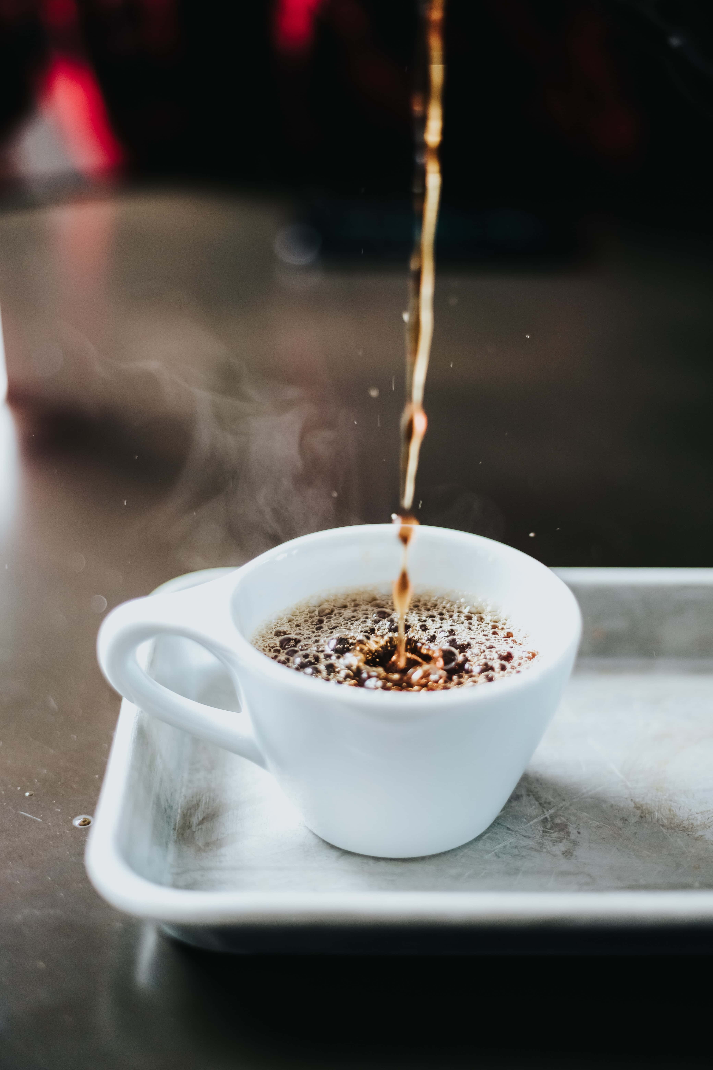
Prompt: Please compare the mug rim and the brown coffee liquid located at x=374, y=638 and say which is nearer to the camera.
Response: the mug rim

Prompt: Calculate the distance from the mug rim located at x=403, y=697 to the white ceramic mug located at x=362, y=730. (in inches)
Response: 0.5 inches

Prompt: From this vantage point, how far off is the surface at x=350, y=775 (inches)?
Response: 14.7 inches

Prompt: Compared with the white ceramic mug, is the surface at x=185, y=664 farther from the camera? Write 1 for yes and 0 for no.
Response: 1

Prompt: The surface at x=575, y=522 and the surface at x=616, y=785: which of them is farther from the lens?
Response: the surface at x=575, y=522

